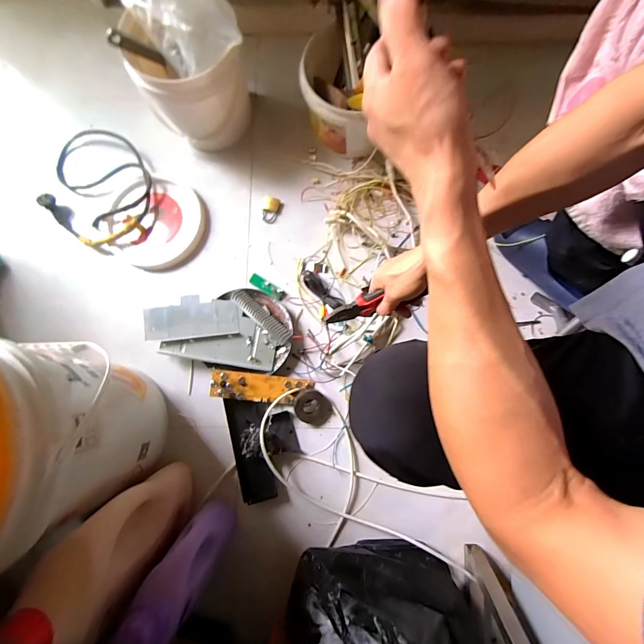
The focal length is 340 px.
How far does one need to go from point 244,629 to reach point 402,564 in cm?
33.3

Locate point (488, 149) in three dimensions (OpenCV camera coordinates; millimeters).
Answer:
(393, -407, 793)

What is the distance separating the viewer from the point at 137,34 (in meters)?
0.639

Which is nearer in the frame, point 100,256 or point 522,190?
point 522,190

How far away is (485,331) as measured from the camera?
22.2cm

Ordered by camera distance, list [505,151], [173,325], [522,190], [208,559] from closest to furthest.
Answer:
[522,190], [208,559], [173,325], [505,151]

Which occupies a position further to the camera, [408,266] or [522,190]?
[408,266]

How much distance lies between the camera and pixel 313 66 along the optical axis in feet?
2.374

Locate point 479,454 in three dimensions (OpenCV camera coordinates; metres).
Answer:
(0.100, 0.084, 0.214)

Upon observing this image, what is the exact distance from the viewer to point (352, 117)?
66.1 cm

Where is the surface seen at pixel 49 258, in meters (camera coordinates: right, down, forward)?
(-0.621, -0.144, 0.767)

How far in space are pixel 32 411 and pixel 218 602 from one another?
1.784 feet

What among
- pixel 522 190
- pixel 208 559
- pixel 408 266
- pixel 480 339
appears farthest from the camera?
pixel 208 559

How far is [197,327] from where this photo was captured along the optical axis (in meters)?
0.705

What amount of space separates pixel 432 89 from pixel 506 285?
629 millimetres

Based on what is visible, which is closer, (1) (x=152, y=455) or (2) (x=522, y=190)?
(2) (x=522, y=190)

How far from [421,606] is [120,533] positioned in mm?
461

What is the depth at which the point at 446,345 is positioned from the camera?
0.757 feet

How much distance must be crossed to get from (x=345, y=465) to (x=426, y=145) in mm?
615

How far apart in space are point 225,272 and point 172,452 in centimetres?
39.3

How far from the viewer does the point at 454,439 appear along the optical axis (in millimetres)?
227

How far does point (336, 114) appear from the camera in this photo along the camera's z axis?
0.663m

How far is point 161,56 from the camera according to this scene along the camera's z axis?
0.652m
